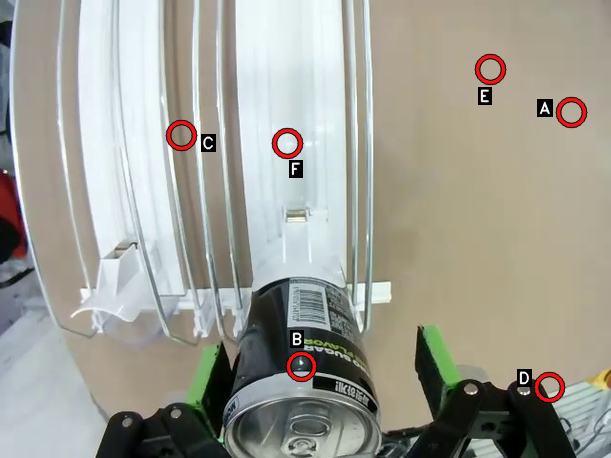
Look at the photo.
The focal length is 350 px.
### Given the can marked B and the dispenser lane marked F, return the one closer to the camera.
Comparing the can marked B and the dispenser lane marked F, the smaller distance from the camera belongs to the can.

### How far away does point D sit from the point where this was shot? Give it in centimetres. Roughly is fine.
The range from the camera to point D is 30 cm.

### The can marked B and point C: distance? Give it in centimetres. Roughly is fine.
The distance separating the can marked B and point C is roughly 17 cm.

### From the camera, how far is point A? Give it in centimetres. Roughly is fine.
From where the picture was taken, point A is about 20 cm away.

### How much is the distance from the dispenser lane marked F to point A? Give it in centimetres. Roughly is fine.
Measured point to point, the dispenser lane marked F and point A are 22 cm apart.

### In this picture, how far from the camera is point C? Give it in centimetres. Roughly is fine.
The image puts point C at a depth of 21 cm.

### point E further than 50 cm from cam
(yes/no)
No.

